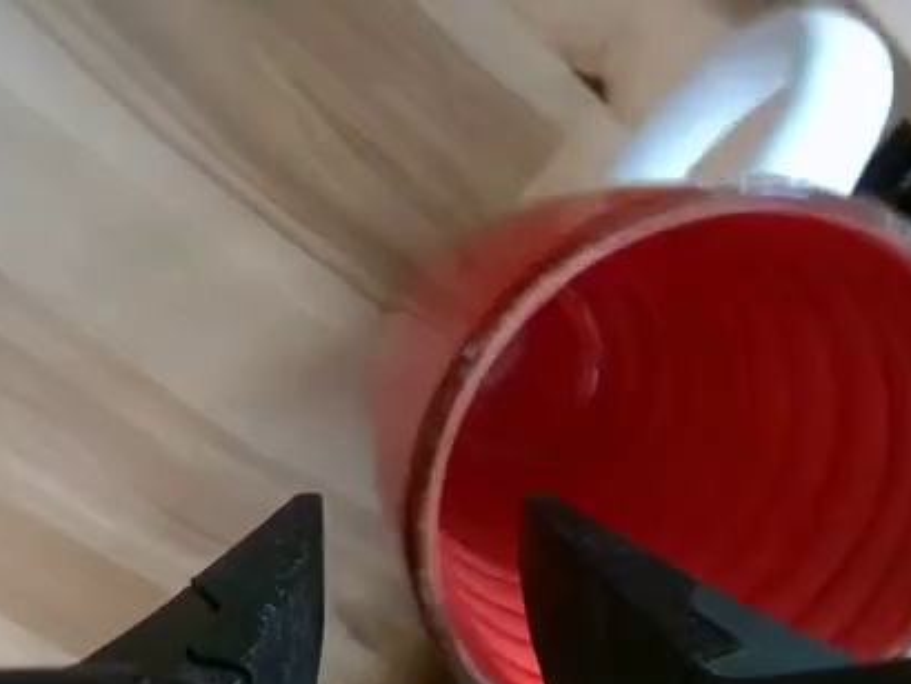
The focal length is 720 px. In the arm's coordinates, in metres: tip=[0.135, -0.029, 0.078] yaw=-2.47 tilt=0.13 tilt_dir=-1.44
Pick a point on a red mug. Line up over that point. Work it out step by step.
Red mug: at (727, 423)
Spot straight below the gripper: (430, 526)
Offset right in the picture ≈ 0.069 m
Offset up in the picture ≈ 0.004 m
Picture right, in the arm's axes = (cos(yaw), sin(yaw)) = (cos(-2.47), sin(-2.47)) = (-0.783, -0.622)
Picture up, in the arm's axes = (-sin(yaw), cos(yaw)) = (0.622, -0.783)
Move = offset right * picture right + offset up * picture up = 0.069 * (-0.783, -0.622) + 0.004 * (0.622, -0.783) = (-0.052, -0.046) m
Goal = tip + move = (0.135, -0.029) + (-0.052, -0.046) = (0.083, -0.075) m
Distance to move = sqrt((-0.052)^2 + (-0.046)^2) = 0.069 m
Already lined up (within 0.02 m)? 0.069 >= 0.02, so no
